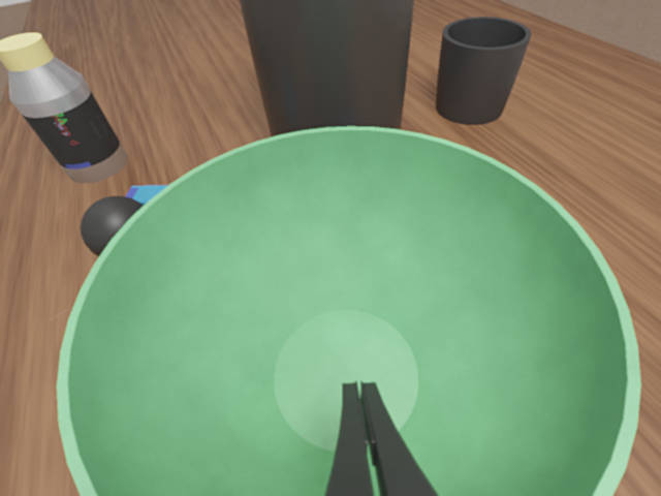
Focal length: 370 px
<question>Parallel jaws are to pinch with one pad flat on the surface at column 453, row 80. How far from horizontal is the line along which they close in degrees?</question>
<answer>Roughly 3 deg</answer>
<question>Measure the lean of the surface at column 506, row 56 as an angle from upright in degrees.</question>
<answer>Roughly 1 deg</answer>
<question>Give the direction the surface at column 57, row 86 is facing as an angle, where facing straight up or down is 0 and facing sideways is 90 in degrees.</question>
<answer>Roughly 59 deg</answer>
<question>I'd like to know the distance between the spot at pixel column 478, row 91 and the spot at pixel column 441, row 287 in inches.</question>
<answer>Roughly 7.8 in</answer>
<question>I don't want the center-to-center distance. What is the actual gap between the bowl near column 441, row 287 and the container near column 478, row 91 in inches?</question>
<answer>Roughly 6.3 in</answer>
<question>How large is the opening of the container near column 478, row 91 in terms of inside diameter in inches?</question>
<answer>Roughly 2.3 in</answer>
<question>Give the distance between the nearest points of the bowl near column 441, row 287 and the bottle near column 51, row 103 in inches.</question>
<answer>Roughly 7.0 in</answer>
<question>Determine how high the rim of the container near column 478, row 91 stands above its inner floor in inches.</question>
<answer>Roughly 2.3 in</answer>
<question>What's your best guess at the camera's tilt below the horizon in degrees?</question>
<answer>Roughly 49 deg</answer>
